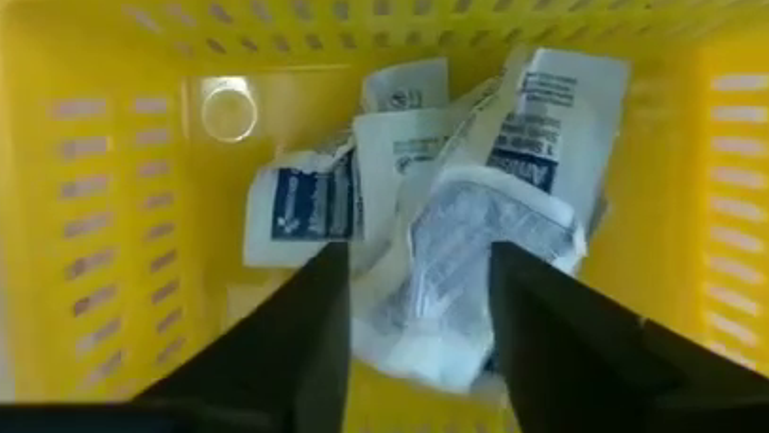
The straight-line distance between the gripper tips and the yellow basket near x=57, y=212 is 3 in.
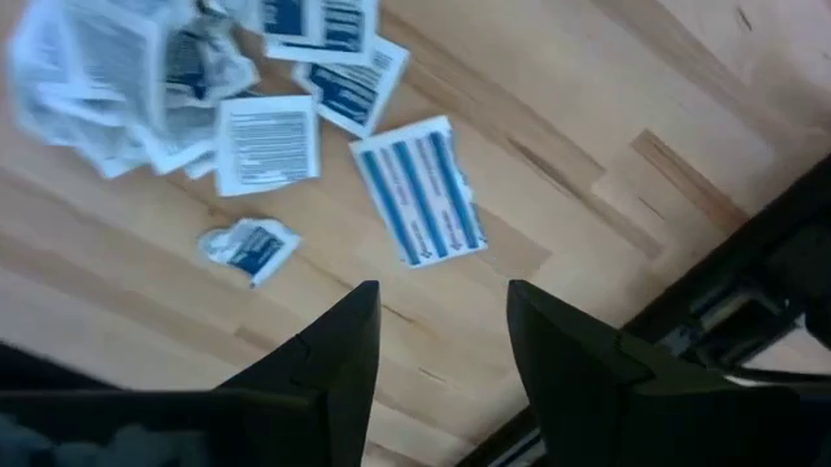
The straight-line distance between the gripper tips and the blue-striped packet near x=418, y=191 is 6 in.
